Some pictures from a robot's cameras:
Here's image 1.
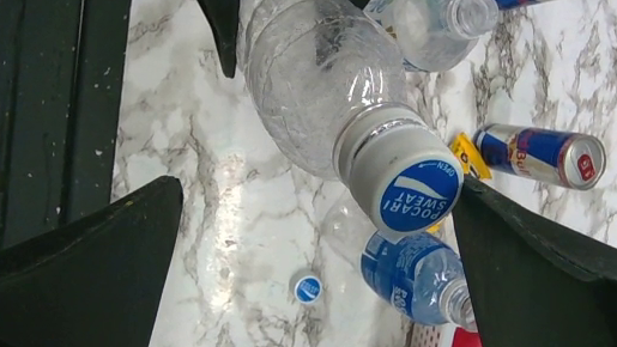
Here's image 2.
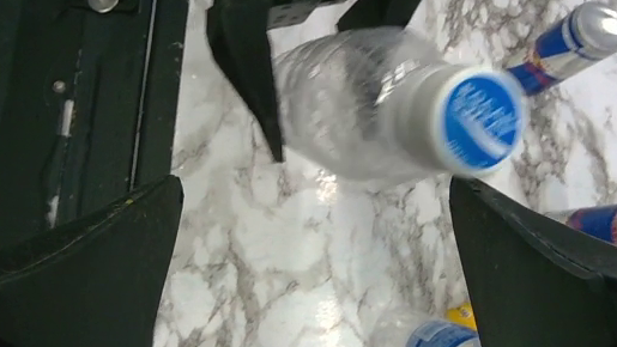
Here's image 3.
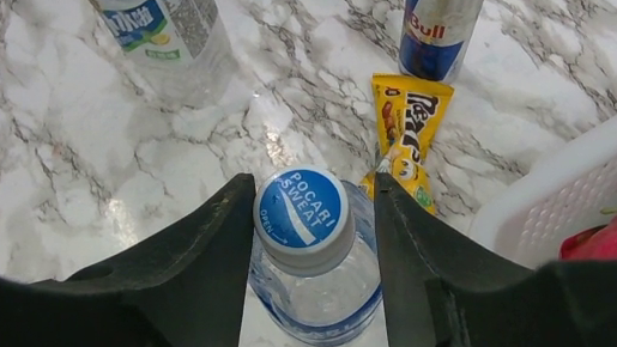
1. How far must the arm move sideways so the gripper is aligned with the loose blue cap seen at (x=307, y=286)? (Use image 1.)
For the loose blue cap seen at (x=307, y=286): 18 mm left.
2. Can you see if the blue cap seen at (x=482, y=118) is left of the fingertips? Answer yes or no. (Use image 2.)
No
